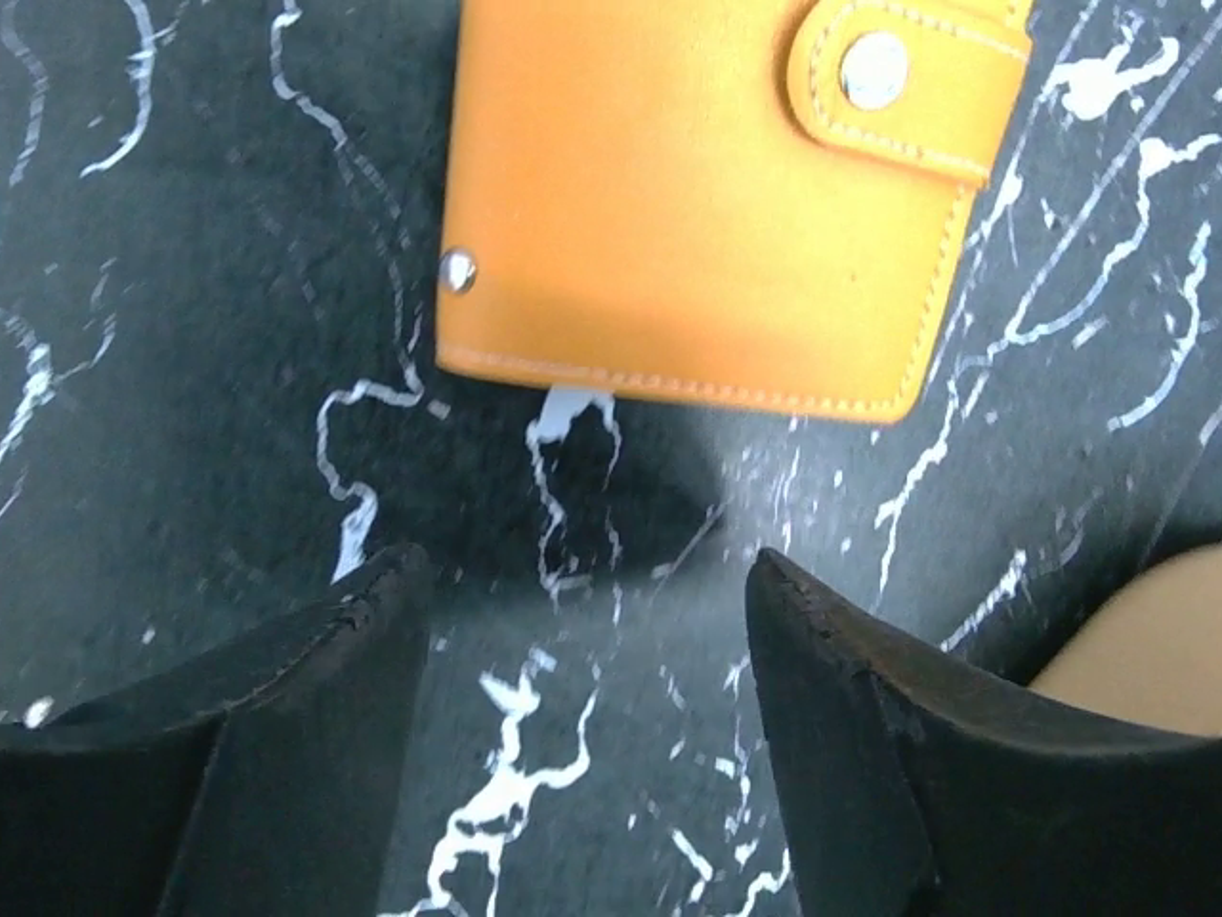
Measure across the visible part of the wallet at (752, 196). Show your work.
True size ≈ 8.1 cm
Edges: (448, 173), (968, 213)
Size in pixels = √((968 - 448)² + (213 - 173)²) = 522 px
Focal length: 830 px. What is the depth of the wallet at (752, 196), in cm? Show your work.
Depth = focal length × true size / size in pixels = 830 × 8.1 / 522 = 12.9 cm
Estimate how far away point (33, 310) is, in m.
0.136
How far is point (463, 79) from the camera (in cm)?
12.1
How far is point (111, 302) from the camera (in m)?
0.136
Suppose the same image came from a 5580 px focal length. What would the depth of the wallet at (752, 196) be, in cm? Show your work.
Depth = focal length × true size / size in pixels = 5580 × 8.1 / 522 = 86.6 cm
